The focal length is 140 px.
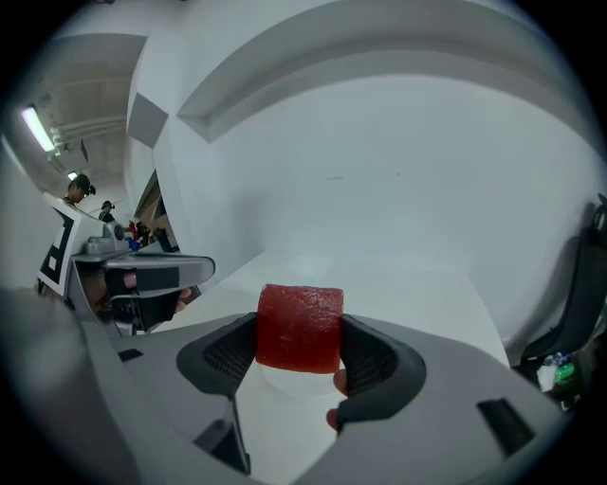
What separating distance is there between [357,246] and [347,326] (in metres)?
0.384

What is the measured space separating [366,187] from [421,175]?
0.145m

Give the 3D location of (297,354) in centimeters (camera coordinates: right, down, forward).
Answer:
(-0.4, 7.6, 8.3)

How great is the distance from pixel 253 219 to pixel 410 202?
0.564m

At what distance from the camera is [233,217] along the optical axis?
0.656 metres

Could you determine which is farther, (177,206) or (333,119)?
(177,206)

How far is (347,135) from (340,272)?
0.386 meters

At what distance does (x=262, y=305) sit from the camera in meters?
0.095

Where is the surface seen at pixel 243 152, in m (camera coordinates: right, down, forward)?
(-0.231, -0.353, 0.477)

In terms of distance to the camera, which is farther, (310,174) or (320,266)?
(320,266)

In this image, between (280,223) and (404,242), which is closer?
(404,242)

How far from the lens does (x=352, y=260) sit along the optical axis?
1.504ft

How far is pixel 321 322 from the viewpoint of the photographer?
0.084 meters

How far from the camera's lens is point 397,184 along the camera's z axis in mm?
310

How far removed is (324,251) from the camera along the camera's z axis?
1.620ft

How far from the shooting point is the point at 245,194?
56.0 cm

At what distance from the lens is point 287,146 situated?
397 millimetres
